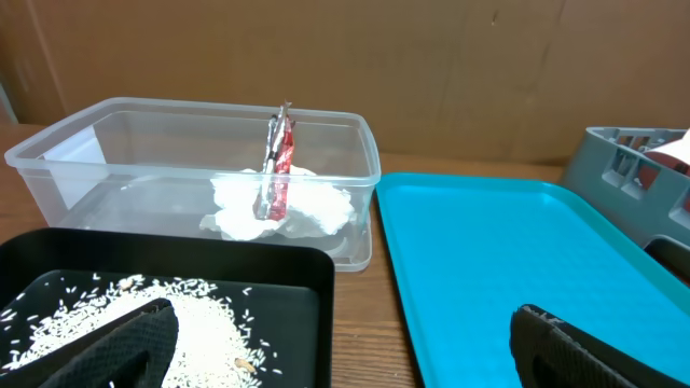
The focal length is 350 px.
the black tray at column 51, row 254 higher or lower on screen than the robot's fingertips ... higher
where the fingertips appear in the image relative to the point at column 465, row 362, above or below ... above
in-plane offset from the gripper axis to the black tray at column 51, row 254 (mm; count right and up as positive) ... -259, -109
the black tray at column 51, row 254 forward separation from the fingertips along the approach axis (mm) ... 179
